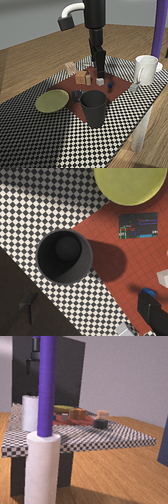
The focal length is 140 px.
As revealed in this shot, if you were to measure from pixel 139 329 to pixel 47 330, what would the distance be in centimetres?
42.3

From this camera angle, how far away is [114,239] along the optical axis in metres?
0.324

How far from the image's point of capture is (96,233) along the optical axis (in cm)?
32.0

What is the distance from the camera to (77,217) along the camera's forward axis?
0.312 metres

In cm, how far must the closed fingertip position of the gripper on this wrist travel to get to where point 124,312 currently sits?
26.4

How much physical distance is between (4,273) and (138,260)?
57.7cm

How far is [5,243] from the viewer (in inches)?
12.22

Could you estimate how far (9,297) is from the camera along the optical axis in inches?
21.91

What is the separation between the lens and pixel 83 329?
352mm

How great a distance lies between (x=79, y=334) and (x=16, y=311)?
470mm

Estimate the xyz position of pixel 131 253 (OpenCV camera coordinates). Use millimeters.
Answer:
(108, 2, 331)

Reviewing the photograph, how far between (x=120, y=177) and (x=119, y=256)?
17.0 cm

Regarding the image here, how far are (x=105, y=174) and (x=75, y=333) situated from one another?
2.689 feet

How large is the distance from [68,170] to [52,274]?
0.722 feet

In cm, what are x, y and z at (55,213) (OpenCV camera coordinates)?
(-6.3, -8.5, 30.8)

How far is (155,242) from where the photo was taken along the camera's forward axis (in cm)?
33.1

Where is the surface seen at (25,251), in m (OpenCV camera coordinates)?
(-0.132, -0.002, 0.316)

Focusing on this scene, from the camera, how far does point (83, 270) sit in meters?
0.231

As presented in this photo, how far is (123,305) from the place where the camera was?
13.73 inches
